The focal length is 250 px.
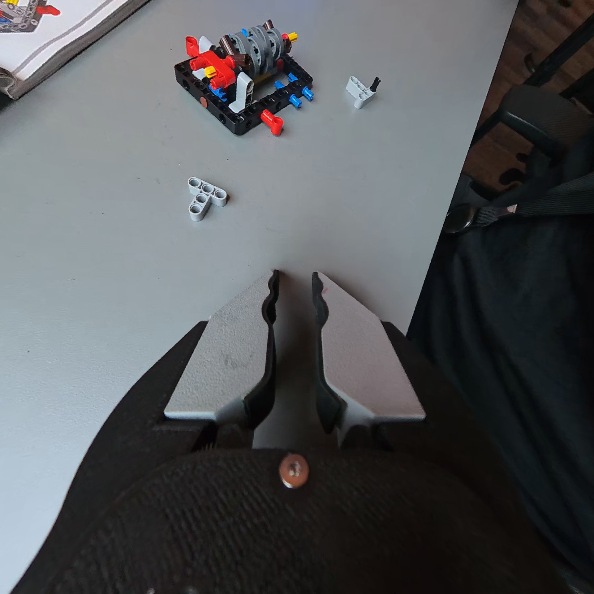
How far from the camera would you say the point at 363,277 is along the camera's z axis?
171mm

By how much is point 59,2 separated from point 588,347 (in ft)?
1.341

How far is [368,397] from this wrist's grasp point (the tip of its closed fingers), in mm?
96

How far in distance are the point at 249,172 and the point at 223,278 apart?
0.254ft

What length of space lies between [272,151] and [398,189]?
103 millimetres

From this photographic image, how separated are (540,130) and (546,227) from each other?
218mm

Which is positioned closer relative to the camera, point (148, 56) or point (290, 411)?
point (290, 411)

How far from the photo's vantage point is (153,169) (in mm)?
151

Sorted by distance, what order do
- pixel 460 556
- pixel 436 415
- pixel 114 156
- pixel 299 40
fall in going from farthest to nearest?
pixel 299 40
pixel 114 156
pixel 436 415
pixel 460 556

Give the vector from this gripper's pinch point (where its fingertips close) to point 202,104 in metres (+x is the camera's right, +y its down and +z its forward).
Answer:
(-0.063, -0.113, 0.014)

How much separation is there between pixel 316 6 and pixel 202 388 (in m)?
0.339

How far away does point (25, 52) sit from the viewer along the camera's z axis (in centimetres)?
14.2

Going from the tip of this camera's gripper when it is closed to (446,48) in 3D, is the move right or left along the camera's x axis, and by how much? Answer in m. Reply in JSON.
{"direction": "right", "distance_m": 0.164}

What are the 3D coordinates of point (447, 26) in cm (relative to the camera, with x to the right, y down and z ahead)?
(17.3, -31.1, 28.6)

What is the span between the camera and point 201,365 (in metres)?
0.077

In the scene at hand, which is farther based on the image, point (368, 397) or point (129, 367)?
point (129, 367)

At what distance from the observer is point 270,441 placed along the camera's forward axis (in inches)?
5.16

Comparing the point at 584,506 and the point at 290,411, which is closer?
the point at 290,411

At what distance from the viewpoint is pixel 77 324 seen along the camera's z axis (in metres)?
0.121

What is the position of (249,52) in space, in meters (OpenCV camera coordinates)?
(-0.030, -0.156, 0.159)

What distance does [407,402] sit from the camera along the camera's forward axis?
0.219 feet

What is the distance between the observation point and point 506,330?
20.7 cm

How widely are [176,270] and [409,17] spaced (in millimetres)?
367

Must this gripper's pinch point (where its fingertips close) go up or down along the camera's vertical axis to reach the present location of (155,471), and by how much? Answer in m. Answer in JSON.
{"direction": "down", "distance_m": 0.052}

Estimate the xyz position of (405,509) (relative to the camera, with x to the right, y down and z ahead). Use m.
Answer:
(0.019, 0.038, 0.045)

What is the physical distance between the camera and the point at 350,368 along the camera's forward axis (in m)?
0.076

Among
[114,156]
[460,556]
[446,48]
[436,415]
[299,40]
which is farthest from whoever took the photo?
[446,48]
